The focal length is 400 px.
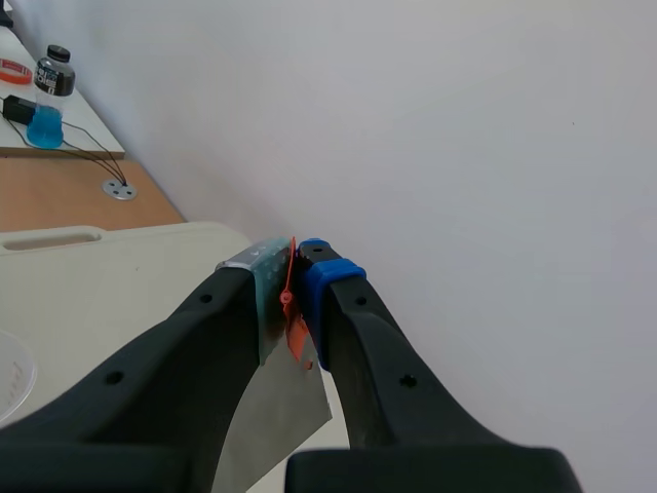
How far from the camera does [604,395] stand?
0.529 metres

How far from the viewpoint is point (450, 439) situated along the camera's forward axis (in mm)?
55

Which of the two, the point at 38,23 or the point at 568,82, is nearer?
the point at 568,82

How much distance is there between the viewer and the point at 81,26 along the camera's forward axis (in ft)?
3.643

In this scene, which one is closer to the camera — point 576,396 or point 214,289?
point 214,289

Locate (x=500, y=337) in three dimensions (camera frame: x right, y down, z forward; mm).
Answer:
(245, 137, 592)

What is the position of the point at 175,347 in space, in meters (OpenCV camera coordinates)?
(-0.028, 0.018, 0.071)

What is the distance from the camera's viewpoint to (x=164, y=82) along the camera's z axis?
943 mm

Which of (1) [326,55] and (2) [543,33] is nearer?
(2) [543,33]

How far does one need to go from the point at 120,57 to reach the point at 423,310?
0.989 metres

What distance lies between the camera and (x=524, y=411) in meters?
0.588

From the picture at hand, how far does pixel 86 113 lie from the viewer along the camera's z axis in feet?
3.586

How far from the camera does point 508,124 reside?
1.777 feet

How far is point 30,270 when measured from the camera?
0.430m

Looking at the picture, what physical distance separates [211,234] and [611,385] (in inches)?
23.77

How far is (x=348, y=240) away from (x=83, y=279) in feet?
1.353

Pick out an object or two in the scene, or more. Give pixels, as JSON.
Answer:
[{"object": "grey plate", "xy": [273, 415]}]

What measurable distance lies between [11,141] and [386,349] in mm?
1091
